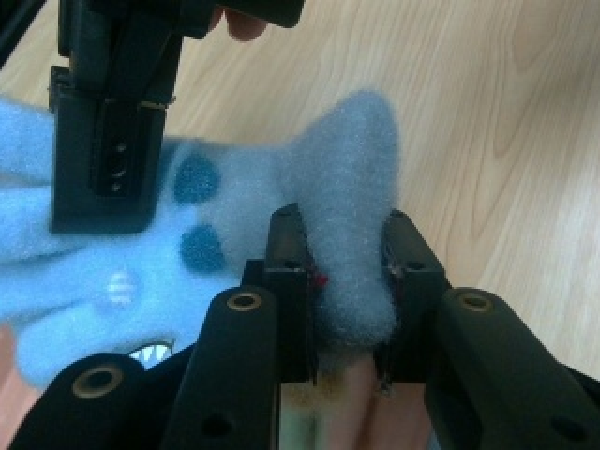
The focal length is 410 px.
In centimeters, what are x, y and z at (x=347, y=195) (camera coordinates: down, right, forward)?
(-0.6, 1.0, 8.9)

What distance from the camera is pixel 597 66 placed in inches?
8.94

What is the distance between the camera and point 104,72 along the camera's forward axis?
9.3cm

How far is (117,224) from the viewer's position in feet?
0.373

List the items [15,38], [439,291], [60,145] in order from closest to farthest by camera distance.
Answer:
[439,291]
[60,145]
[15,38]

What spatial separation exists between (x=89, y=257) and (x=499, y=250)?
187 millimetres

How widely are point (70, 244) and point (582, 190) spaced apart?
0.752 feet

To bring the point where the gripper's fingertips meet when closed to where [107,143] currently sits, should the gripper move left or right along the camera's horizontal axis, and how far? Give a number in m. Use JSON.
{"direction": "left", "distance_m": 0.056}

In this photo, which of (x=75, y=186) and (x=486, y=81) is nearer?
(x=75, y=186)

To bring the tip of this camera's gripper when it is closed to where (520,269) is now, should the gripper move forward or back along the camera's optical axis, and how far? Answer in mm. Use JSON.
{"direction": "forward", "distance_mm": 89}

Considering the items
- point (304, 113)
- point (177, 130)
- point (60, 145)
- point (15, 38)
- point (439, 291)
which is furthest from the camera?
point (15, 38)

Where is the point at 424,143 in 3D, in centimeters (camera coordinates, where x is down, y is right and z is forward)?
(-4.8, 7.4, 24.2)

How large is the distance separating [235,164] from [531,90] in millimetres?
206

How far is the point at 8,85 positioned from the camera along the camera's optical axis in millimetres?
400

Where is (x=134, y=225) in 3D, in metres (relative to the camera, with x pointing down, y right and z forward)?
(0.000, -0.048, 0.116)

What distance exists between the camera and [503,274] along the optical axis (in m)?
0.203

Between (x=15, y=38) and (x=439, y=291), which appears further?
(x=15, y=38)

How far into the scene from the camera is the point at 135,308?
0.375ft

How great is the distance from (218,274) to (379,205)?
0.041 m

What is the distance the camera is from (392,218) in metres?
0.096

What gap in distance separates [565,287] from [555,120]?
93mm

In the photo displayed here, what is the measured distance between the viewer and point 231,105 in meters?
0.298

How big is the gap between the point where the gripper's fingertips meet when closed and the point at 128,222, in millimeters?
58

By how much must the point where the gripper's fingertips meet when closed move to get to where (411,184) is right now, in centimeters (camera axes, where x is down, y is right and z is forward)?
(-3.1, 5.5, 12.1)

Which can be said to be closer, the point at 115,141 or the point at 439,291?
the point at 439,291

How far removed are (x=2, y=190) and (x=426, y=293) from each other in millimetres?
108

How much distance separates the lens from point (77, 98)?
0.309 feet
